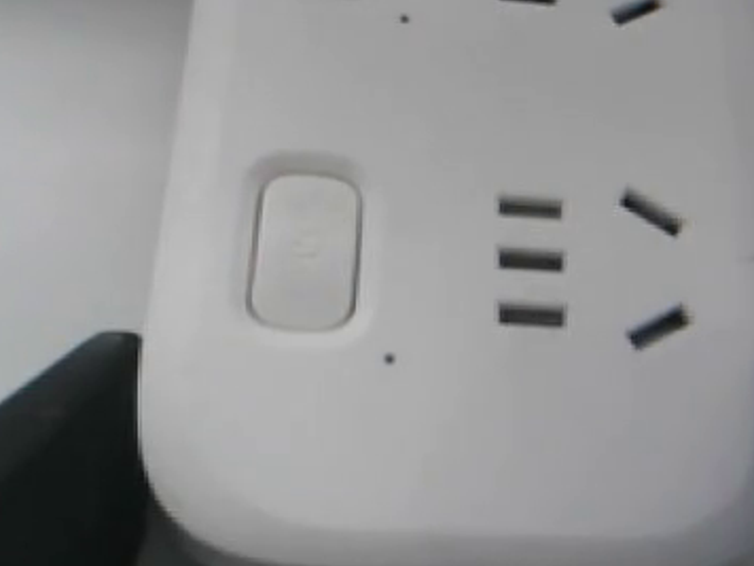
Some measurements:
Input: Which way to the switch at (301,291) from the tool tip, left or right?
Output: That's left.
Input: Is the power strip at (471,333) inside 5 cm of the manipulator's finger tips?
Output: Yes.
